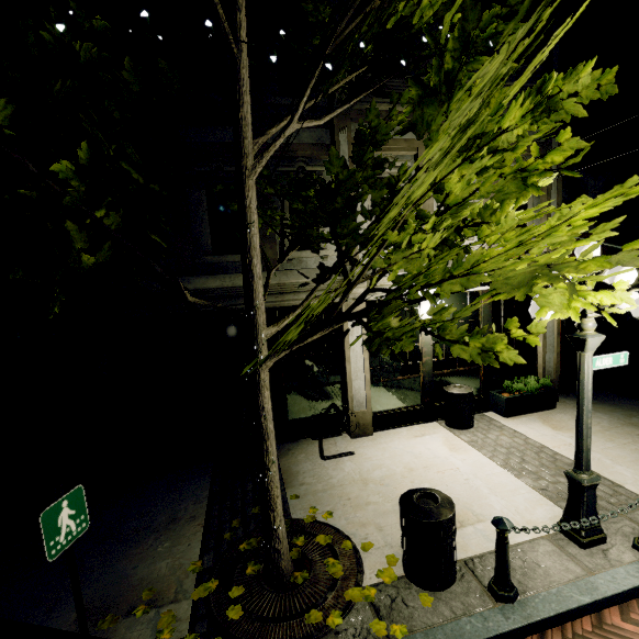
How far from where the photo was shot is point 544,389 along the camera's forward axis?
8.45 m

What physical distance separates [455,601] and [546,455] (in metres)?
3.85

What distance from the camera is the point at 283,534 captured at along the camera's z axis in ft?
13.3

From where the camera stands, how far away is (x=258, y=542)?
4687mm

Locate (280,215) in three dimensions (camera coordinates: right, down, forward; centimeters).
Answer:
(-56, -151, 517)

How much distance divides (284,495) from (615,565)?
14.3 ft

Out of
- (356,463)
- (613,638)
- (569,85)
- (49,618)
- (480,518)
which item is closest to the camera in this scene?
(569,85)

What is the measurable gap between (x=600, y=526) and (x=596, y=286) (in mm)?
7375

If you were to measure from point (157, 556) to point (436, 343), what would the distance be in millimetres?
4651

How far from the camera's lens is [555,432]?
7.18 m

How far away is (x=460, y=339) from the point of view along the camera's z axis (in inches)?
114

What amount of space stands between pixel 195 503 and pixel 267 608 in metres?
2.50

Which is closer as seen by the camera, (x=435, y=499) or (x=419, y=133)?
(x=419, y=133)

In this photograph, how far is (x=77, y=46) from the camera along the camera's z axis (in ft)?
6.44

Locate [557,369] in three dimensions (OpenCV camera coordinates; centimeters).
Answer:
(594, 125, 863)

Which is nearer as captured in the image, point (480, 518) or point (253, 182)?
point (253, 182)

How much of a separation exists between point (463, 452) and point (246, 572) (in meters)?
4.43

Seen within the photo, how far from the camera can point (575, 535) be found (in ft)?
14.0

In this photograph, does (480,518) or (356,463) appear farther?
(356,463)

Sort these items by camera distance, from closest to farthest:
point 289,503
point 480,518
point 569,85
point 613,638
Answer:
point 569,85 → point 613,638 → point 480,518 → point 289,503

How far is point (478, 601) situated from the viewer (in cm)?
363

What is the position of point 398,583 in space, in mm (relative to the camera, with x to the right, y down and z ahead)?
(901, 3012, 3931)

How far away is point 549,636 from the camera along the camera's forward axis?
11.0ft
